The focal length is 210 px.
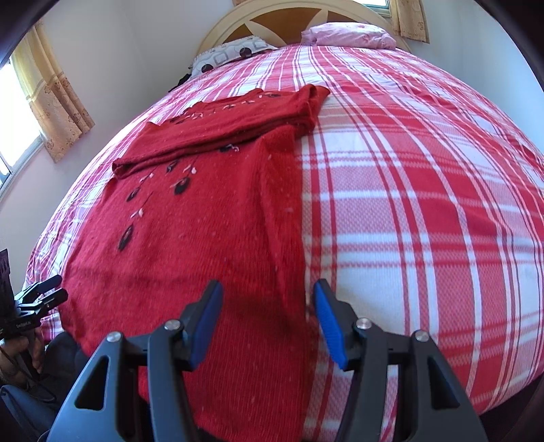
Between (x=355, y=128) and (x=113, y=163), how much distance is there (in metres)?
0.424

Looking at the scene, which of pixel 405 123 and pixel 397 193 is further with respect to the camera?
pixel 405 123

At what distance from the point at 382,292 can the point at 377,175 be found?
9.7 cm

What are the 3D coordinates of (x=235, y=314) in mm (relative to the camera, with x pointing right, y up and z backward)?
(-19, -50, -120)

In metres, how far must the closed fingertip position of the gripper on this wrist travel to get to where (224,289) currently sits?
0.028

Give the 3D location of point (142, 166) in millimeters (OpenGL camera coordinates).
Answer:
(-207, 111, -295)

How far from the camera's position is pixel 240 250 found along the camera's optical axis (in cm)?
14.2

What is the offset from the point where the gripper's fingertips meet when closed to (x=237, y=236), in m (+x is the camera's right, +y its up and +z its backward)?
(-0.022, 0.033, -0.020)

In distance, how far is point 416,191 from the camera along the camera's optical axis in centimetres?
13.1

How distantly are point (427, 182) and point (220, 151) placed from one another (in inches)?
9.28

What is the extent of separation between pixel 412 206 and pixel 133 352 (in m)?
0.186

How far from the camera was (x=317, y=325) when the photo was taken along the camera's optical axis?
0.111 metres

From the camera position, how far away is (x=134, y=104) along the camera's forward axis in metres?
1.405

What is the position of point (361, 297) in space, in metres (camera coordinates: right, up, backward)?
(0.057, -0.038, -0.111)

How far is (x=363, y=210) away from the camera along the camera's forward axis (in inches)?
5.42

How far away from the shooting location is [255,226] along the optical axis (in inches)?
5.75

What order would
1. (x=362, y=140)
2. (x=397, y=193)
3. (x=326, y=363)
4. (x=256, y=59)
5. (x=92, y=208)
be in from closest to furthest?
(x=326, y=363), (x=397, y=193), (x=362, y=140), (x=92, y=208), (x=256, y=59)

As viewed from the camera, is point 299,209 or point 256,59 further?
point 256,59

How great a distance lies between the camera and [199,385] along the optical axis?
0.102 metres

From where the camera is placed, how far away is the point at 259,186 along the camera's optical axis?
161mm

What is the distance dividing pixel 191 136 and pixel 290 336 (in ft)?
0.991

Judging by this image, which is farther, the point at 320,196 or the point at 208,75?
the point at 208,75

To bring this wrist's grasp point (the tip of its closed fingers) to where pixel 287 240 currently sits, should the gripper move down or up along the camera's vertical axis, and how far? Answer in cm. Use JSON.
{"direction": "up", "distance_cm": 3.1}

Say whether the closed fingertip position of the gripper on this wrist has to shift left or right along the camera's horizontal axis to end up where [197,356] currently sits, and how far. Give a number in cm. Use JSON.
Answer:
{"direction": "left", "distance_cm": 2.8}

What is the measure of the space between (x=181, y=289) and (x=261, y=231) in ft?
0.239

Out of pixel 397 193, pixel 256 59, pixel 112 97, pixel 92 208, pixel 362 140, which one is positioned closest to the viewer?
pixel 397 193

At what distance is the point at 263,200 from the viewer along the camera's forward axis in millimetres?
151
